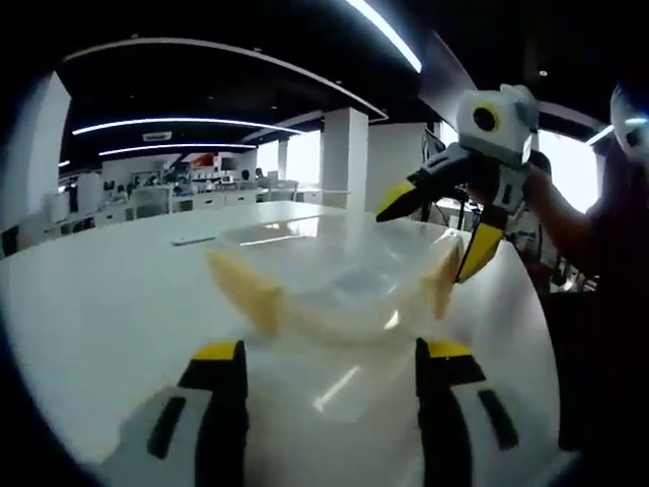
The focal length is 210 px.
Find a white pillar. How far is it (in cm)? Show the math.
Position in the image: (343, 172)
Edges: (321, 158), (366, 160)
Span in the image = √((366 - 321)² + (160 - 158)²) = 45 px
True span ≈ 105.4 cm
Depth = focal length × true span / span in the image = 210 × 105.4 / 45 = 491.9 cm
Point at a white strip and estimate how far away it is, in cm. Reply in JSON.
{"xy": [165, 146], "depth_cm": 466.1}
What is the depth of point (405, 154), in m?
4.611
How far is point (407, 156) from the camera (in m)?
4.585
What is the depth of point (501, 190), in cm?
15.0
